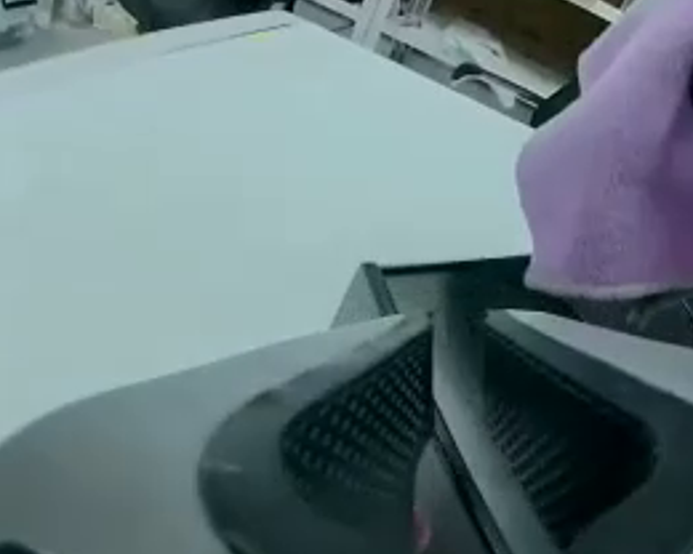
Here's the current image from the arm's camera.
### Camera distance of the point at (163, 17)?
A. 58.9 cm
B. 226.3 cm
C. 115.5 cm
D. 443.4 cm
C.

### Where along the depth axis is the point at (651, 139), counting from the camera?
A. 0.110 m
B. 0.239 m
A.

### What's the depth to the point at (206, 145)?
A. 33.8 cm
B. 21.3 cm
A.

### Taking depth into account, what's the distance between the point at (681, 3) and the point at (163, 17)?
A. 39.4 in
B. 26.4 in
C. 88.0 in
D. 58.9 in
D.

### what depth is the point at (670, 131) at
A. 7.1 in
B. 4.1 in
B.

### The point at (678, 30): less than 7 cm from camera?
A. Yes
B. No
B.

